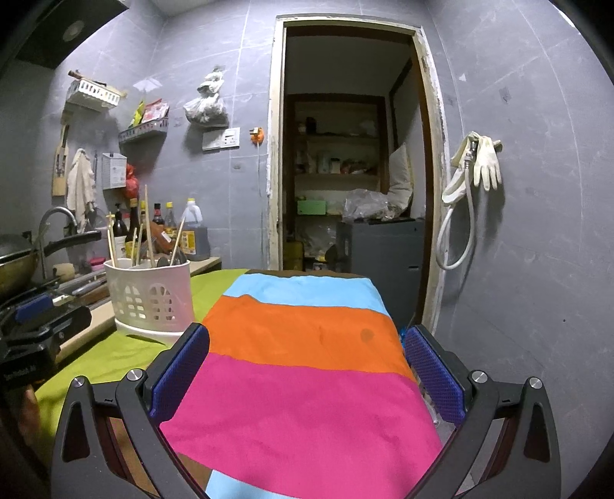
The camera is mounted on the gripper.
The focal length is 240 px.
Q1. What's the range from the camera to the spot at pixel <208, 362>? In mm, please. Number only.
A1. 283

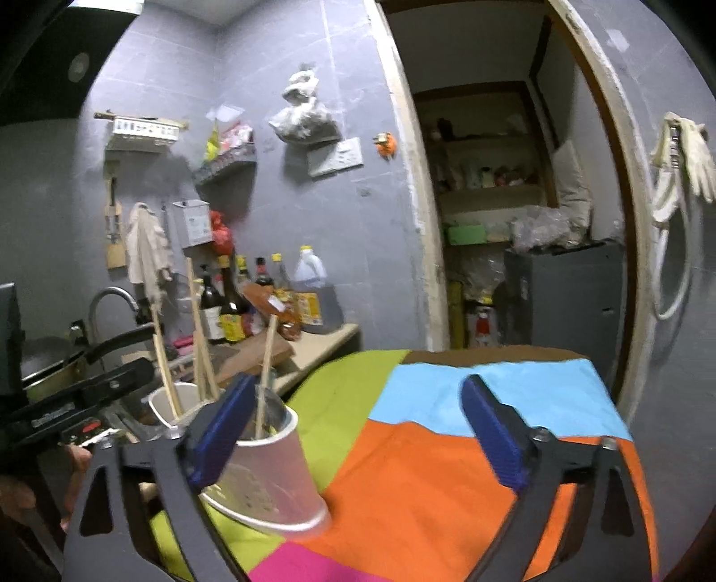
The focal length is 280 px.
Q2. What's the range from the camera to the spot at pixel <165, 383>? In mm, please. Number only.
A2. 247

